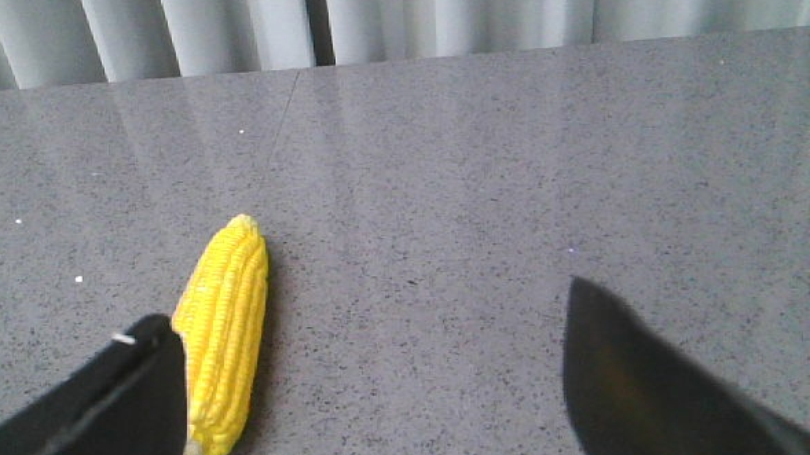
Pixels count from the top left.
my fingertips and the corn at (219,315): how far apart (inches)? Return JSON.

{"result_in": 10.3}

